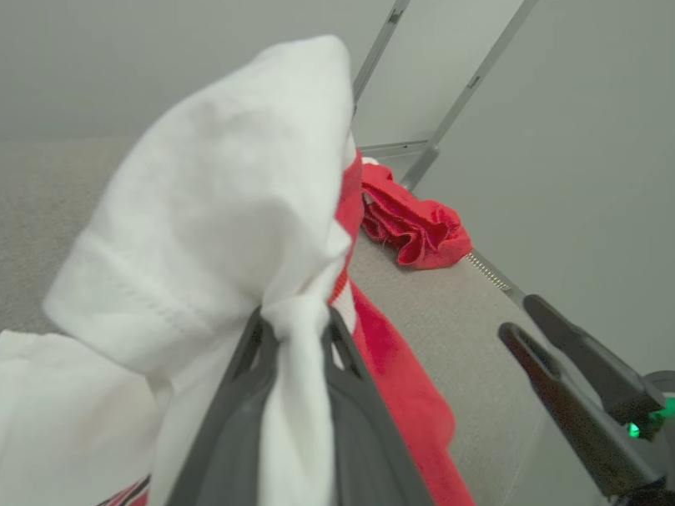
Depth reading at the surface at (385, 115)? -> 1.440 metres.
Depth reading at the surface at (669, 499)? -> 0.151 metres.
Depth reading at the surface at (551, 327)? -> 0.230 metres.
Depth reading at the surface at (64, 176)? -> 0.330 metres.
Depth reading at the surface at (431, 248)? -> 0.465 metres.
Depth reading at the surface at (618, 35)? -> 0.944 metres.
How far is the surface at (64, 176) to the surface at (618, 35)? -> 1.114 metres.
The surface at (12, 61) — depth? -> 0.557 metres.
